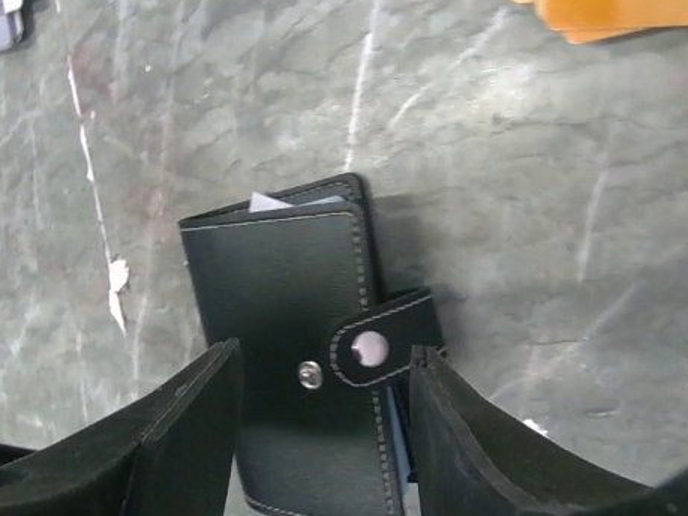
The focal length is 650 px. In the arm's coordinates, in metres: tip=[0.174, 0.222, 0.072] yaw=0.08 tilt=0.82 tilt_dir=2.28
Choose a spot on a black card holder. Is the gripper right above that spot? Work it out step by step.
Black card holder: at (284, 266)
Spot straight below the gripper: (407, 310)
Gap right in the image: about -0.041 m
Gap up in the image: about 0.008 m
Image right, in the arm's axes = (cos(yaw), sin(yaw)) = (cos(0.08), sin(0.08)) = (0.997, 0.080)
Image up, in the arm's axes = (-sin(yaw), cos(yaw)) = (-0.080, 0.997)
Move = gap right * image right + gap up * image up = -0.041 * (0.997, 0.080) + 0.008 * (-0.080, 0.997) = (-0.042, 0.005) m
New position = tip + move = (0.174, 0.222) + (-0.042, 0.005) = (0.132, 0.227) m
Length of the move = sqrt((-0.042)^2 + 0.005^2) = 0.042 m
Lined up (within 0.02 m)? 0.042 >= 0.02, so no
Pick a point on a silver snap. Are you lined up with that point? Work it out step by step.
Silver snap: at (309, 371)
Spot straight below the gripper: (407, 310)
Gap right in the image: about -0.032 m
Gap up in the image: about -0.024 m
Image right, in the arm's axes = (cos(yaw), sin(yaw)) = (cos(0.08), sin(0.08)) = (0.997, 0.080)
Image up, in the arm's axes = (-sin(yaw), cos(yaw)) = (-0.080, 0.997)
Move = gap right * image right + gap up * image up = -0.032 * (0.997, 0.080) + (-0.024) * (-0.080, 0.997) = (-0.030, -0.026) m
New position = tip + move = (0.174, 0.222) + (-0.030, -0.026) = (0.144, 0.196) m
Length of the move = sqrt((-0.030)^2 + (-0.026)^2) = 0.040 m
Lined up (within 0.02 m)? 0.040 >= 0.02, so no
